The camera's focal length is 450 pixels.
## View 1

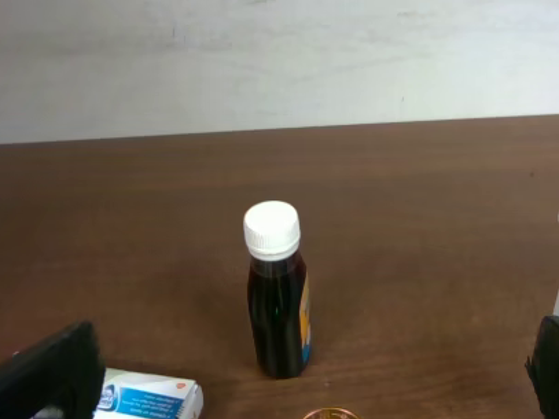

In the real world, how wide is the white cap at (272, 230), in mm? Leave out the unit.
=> 29
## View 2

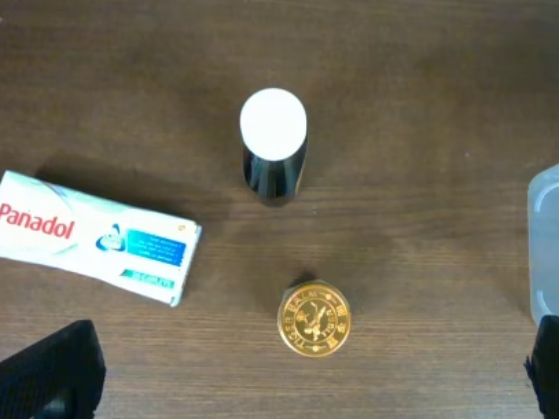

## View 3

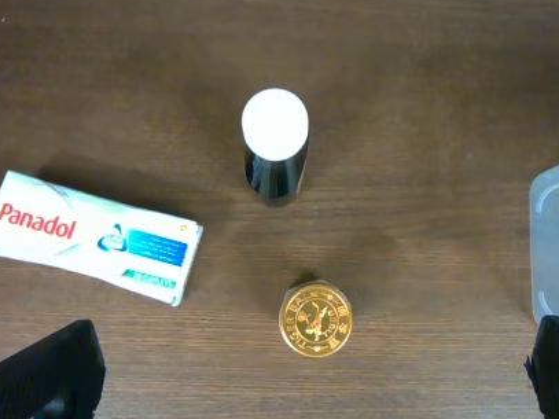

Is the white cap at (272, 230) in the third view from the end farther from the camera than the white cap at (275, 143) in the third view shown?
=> Yes.
